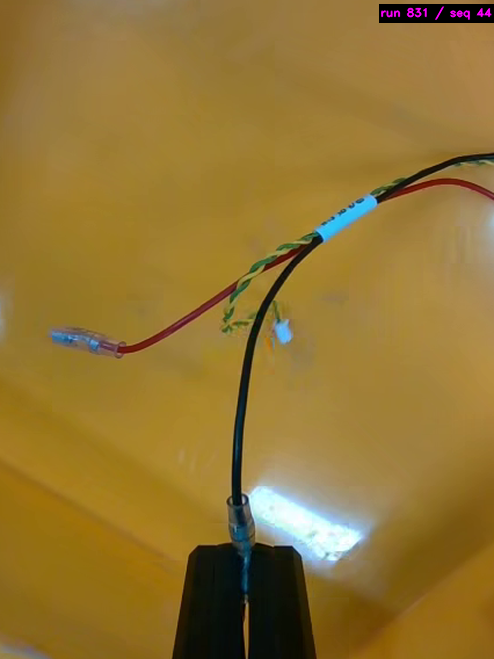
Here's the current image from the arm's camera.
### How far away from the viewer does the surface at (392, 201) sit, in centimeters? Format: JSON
{"answer_cm": 16}

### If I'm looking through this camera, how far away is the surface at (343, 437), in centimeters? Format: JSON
{"answer_cm": 20}

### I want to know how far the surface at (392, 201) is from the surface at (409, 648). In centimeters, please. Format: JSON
{"answer_cm": 21}

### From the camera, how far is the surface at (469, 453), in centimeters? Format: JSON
{"answer_cm": 20}

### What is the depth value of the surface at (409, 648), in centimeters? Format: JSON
{"answer_cm": 22}

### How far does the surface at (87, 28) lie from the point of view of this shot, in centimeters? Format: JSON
{"answer_cm": 15}

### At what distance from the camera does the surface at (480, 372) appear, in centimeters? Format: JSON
{"answer_cm": 18}

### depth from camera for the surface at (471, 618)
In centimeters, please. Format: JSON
{"answer_cm": 21}

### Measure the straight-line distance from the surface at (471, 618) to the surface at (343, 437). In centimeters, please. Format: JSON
{"answer_cm": 11}

